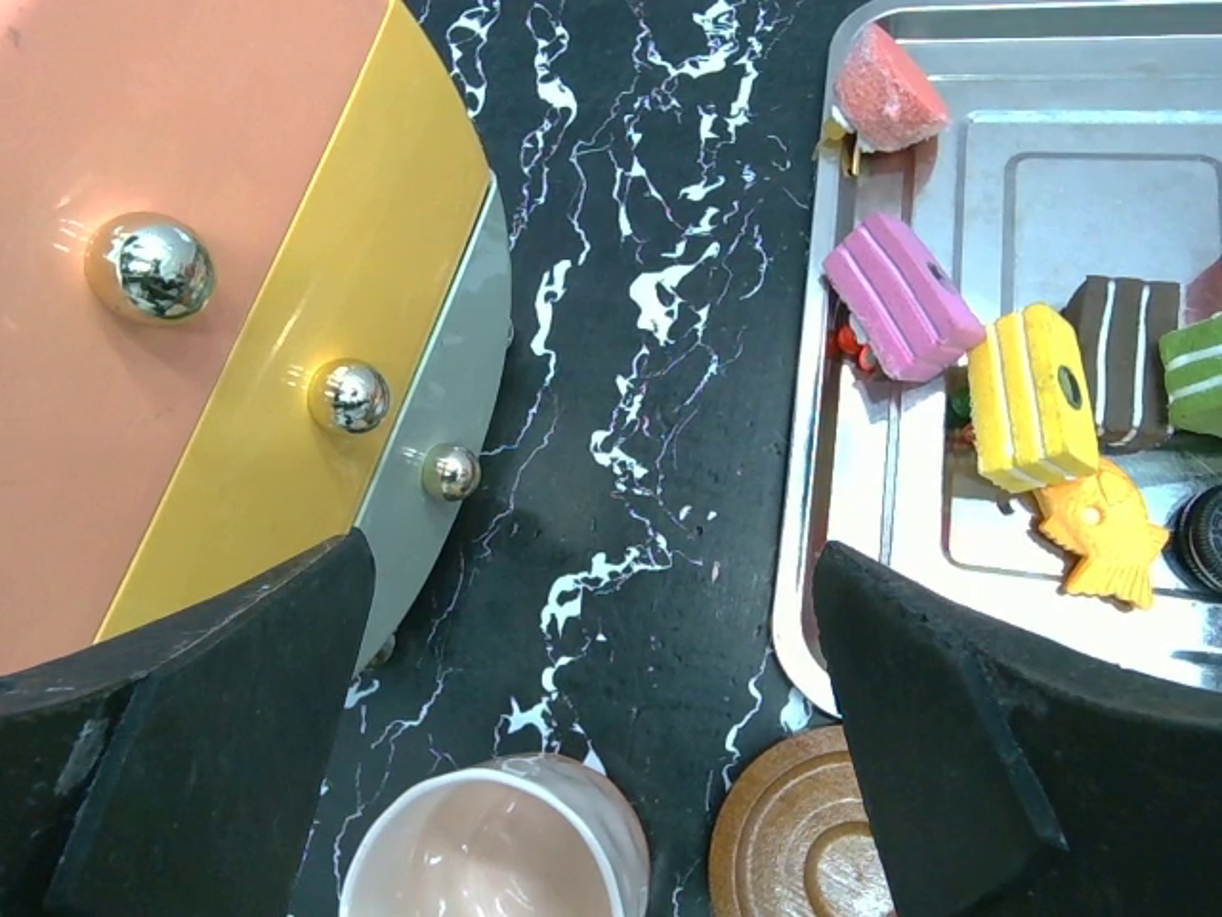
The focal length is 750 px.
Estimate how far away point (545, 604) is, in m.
0.329
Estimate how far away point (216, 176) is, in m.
0.168
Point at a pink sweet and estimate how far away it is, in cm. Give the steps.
Position in the image: (888, 100)
Edges: (847, 54), (922, 141)
Span in pixels = sqrt((922 - 847)**2 + (141 - 54)**2) = 115 px
True span ~ 5.0 cm
Depth = focal length * true span / span in pixels = 750 * 5.0 / 115 = 32.6 cm
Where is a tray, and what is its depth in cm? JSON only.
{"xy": [1075, 167], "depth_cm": 33.6}
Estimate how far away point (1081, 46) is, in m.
0.352
